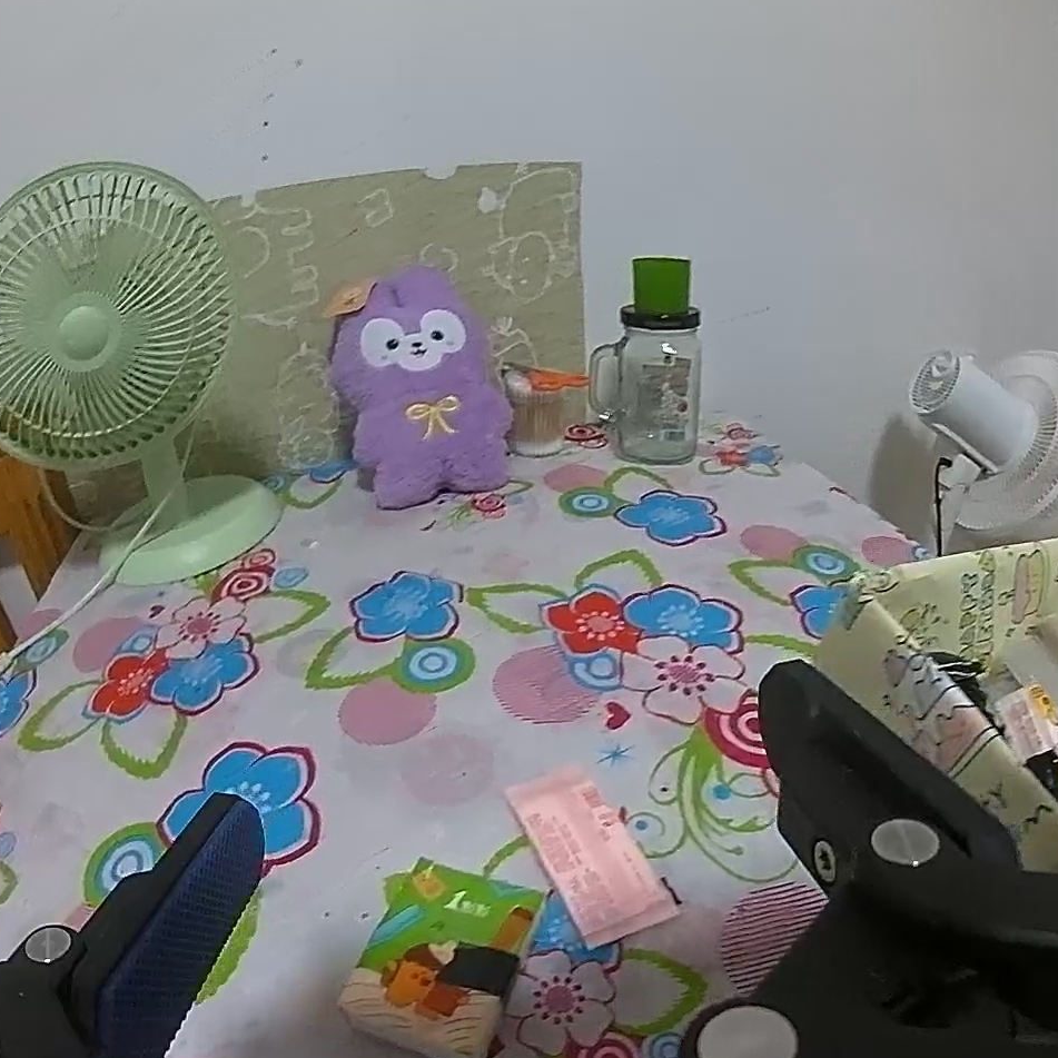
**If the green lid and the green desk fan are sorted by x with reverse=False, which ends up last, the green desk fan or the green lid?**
the green lid

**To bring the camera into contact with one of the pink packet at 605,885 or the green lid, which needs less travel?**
the pink packet

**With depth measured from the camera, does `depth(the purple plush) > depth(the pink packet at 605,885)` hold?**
yes

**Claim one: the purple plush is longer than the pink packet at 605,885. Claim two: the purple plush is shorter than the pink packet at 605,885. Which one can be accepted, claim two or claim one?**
claim one

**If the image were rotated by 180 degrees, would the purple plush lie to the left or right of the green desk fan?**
left

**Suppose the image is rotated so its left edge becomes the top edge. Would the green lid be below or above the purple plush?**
below

